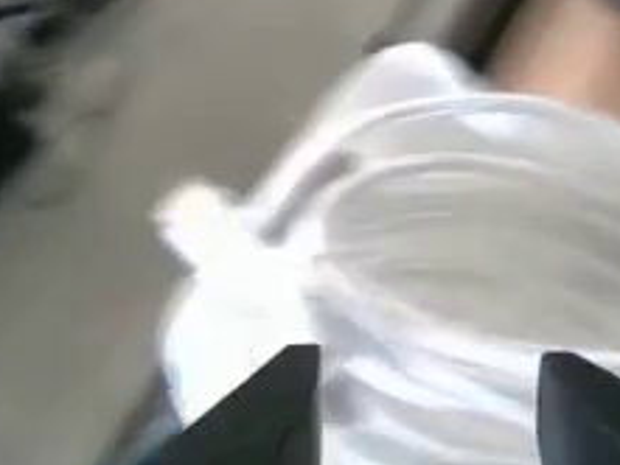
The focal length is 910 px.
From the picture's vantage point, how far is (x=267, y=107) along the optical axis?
212.7cm

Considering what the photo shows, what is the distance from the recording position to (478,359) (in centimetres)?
20.9

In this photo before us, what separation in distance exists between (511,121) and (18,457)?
182.4 centimetres

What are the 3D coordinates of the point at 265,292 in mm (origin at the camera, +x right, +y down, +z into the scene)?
(-12, 17, 250)

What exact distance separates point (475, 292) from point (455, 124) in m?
0.049

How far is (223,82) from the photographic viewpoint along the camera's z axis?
231.2 cm

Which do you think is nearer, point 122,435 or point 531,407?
point 531,407

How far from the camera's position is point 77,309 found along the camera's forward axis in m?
2.071

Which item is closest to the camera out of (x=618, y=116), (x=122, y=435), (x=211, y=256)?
(x=211, y=256)

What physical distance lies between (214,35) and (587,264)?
2.326 m

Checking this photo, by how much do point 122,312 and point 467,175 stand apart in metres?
1.789

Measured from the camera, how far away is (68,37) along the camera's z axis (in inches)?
119.39

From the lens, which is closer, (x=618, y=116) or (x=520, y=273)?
(x=520, y=273)

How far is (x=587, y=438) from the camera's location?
8.7cm

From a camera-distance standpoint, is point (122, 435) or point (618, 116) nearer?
point (618, 116)

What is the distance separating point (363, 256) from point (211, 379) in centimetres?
5.6

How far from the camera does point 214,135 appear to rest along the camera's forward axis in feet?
7.149

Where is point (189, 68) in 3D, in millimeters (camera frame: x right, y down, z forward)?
(-320, -439, 2446)

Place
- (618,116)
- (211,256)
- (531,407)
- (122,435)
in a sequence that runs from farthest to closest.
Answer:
(122,435) > (618,116) > (211,256) > (531,407)

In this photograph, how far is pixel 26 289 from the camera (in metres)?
2.243

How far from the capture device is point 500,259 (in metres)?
0.242

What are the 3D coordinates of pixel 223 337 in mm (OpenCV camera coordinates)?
(-24, 30, 259)

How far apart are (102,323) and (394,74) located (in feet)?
5.924
